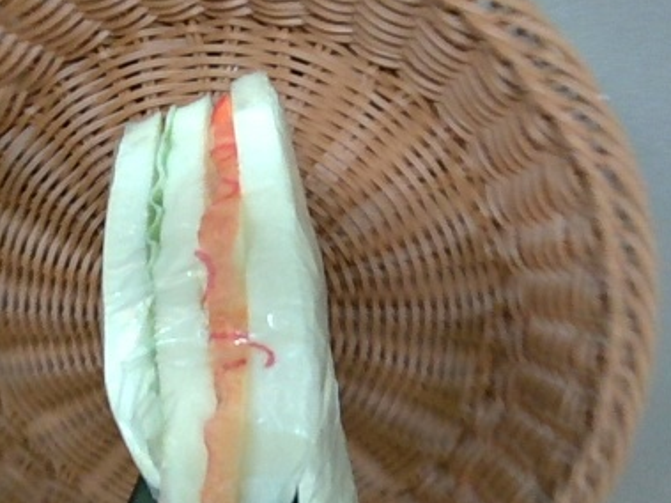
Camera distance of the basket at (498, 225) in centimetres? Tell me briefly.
The depth is 26.6cm.
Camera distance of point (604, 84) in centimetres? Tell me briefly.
Point (604, 84) sits about 26.8cm away.
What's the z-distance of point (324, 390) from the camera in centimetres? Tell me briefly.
Around 14.8cm.
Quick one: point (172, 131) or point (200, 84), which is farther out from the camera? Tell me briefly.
Farther: point (200, 84)
